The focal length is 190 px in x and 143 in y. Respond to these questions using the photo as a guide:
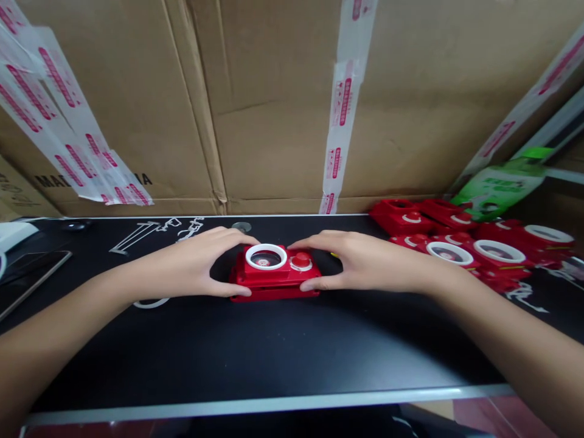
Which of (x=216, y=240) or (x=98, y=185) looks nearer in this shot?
(x=216, y=240)

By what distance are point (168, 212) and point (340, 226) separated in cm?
45.7

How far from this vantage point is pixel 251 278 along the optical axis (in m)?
0.23

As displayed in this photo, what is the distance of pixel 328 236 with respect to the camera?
258 millimetres

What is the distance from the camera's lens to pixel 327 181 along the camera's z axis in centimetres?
44.6

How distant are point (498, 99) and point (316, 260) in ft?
1.55

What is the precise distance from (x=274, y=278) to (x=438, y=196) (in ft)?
1.68

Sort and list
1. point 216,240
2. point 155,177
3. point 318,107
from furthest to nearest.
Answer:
point 155,177 > point 318,107 > point 216,240

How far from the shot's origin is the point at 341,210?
1.692ft

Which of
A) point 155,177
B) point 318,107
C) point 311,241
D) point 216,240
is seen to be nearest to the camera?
point 216,240

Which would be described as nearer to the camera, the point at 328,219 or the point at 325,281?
the point at 325,281

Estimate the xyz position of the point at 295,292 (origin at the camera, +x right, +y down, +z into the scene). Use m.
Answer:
(0.003, 0.137, 0.272)

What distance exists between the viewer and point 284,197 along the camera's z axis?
45.4 centimetres

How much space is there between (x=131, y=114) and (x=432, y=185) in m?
0.65

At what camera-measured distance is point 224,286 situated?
8.23 inches

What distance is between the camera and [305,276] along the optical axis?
25.2 cm

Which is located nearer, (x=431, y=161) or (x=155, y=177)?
(x=155, y=177)

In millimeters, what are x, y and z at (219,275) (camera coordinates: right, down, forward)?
(-106, 109, 265)

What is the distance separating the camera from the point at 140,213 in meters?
0.43

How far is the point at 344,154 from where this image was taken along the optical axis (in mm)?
407

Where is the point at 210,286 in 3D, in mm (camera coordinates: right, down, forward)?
(-91, 99, 201)

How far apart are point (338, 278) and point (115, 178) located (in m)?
0.48

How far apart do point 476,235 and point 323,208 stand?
0.33m
